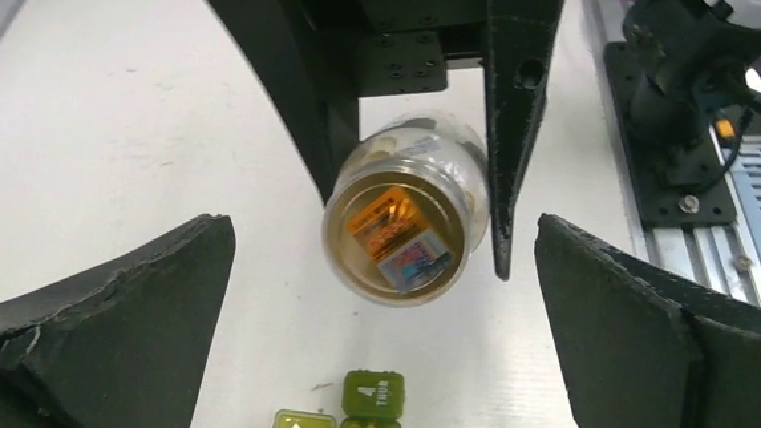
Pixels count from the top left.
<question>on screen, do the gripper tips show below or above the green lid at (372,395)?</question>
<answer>above</answer>
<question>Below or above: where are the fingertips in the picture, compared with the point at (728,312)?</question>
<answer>above</answer>
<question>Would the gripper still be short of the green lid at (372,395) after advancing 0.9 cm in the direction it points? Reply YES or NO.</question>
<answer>YES</answer>
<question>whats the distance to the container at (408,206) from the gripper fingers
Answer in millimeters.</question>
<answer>around 18 mm</answer>
